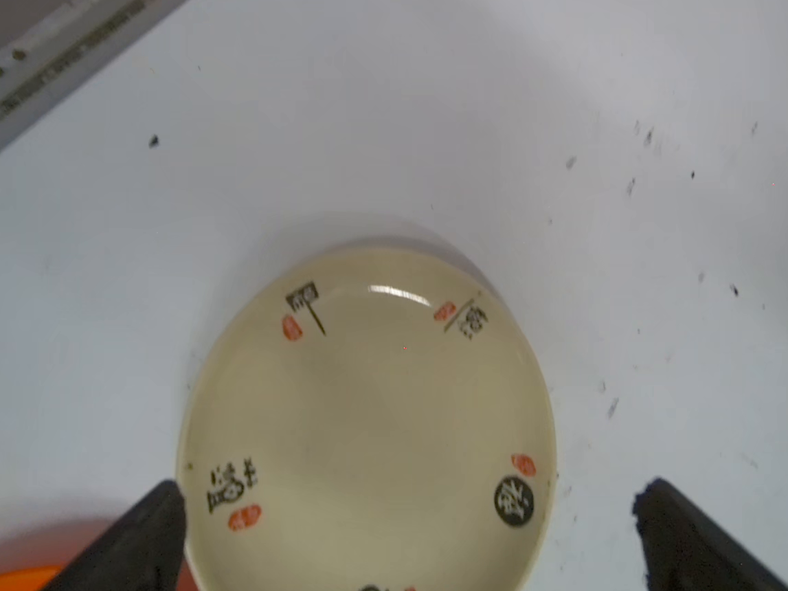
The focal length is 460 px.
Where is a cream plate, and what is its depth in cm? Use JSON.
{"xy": [368, 444], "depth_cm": 20.0}
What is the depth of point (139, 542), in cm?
7.9
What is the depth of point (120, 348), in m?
0.184
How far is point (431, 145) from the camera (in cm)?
24.4
